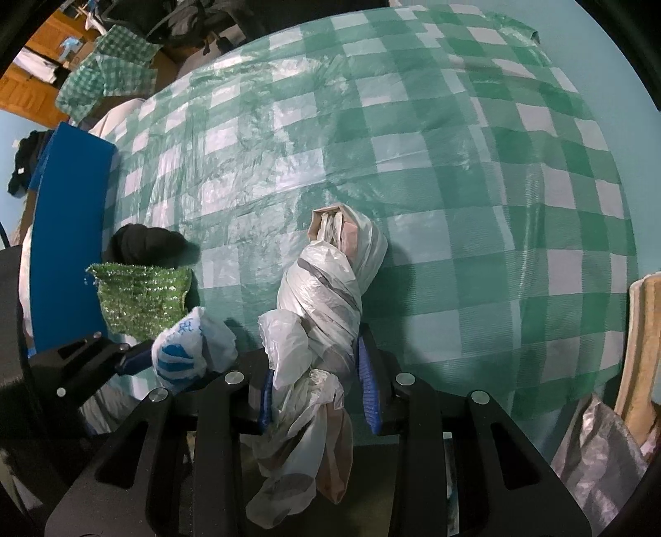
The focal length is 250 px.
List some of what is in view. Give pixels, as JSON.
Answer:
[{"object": "blue box wall", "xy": [70, 207]}, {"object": "crinkled silver bag", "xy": [595, 467]}]

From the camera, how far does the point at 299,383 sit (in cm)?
7.6

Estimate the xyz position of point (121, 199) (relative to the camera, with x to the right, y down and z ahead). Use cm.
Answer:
(-24.0, -8.3, 23.0)

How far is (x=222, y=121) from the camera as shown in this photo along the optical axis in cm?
19.0

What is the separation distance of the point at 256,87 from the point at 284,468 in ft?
0.856

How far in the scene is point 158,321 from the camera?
0.598 feet

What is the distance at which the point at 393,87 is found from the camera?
0.148 meters

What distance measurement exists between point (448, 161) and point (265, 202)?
0.412 feet

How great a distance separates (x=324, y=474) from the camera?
0.068m

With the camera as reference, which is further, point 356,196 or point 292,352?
point 356,196

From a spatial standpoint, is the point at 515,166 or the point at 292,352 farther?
the point at 515,166

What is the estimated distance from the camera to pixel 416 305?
13.9 centimetres

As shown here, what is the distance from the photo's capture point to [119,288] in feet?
0.555

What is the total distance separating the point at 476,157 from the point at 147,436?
202 mm

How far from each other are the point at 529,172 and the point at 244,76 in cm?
25.6

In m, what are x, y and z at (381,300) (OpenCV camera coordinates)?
(0.036, 0.019, 0.145)

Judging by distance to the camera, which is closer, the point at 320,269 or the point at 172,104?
the point at 320,269

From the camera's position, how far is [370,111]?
0.500ft
